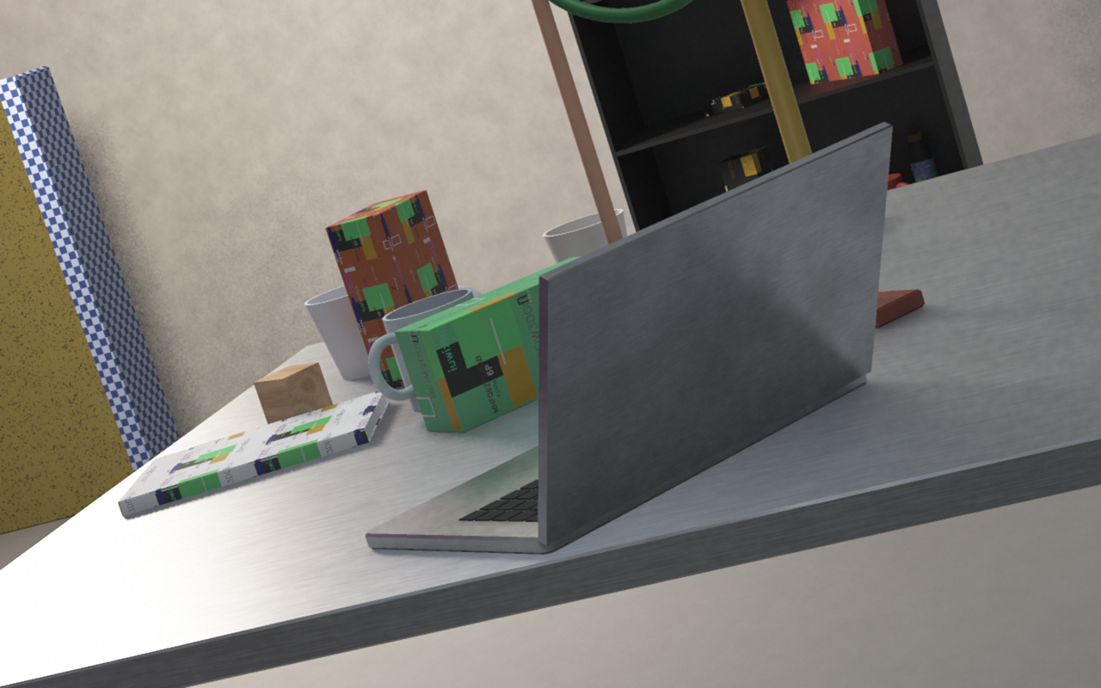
From pixel x=764, y=225 to the laptop @ x=682, y=353 it is 0.3 ft.
From the book @ x=255, y=452 to the box @ x=390, y=265 it is 0.8 ft.
From the cube @ x=292, y=391 to pixel x=709, y=259 it is 2.7 ft.
From pixel x=683, y=194 to pixel x=132, y=298 it is 6.4 ft.
